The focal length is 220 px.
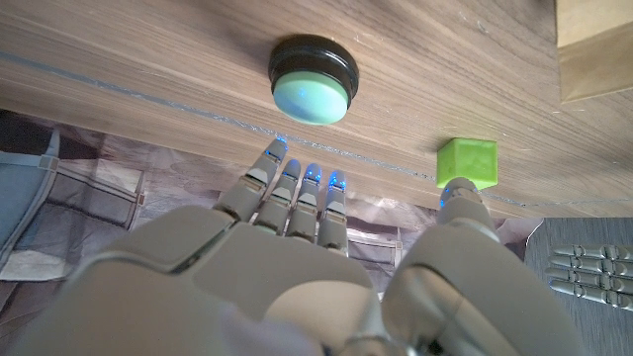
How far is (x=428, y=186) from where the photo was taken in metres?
0.539

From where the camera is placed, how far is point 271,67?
0.640 feet

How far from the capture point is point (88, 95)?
316 millimetres

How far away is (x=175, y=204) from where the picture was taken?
20.24 inches

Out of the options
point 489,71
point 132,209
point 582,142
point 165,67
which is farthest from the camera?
point 132,209

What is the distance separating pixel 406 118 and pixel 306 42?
0.152m

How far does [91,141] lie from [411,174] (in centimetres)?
69.4

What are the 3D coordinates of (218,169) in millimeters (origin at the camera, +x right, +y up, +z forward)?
(-256, 37, 549)

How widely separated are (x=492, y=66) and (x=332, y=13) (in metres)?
0.134

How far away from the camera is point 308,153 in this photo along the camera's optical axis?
43.0cm

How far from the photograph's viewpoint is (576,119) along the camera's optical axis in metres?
0.227

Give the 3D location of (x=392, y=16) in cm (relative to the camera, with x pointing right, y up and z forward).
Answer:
(4.8, 10.6, 14.8)

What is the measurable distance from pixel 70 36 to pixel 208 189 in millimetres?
355

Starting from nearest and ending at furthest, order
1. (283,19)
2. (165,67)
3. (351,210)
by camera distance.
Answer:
(283,19)
(165,67)
(351,210)

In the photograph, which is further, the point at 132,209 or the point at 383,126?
the point at 132,209

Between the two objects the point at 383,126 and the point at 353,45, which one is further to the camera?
the point at 383,126

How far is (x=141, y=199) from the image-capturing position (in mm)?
495

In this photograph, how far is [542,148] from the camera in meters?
0.293

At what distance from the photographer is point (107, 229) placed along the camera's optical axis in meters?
0.463

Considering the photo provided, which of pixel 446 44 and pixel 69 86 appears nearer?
pixel 446 44

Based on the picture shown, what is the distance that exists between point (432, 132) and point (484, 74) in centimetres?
10.4

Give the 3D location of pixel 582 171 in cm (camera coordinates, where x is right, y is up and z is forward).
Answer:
(41.2, 2.1, 34.6)

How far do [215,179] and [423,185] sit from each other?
0.512 m
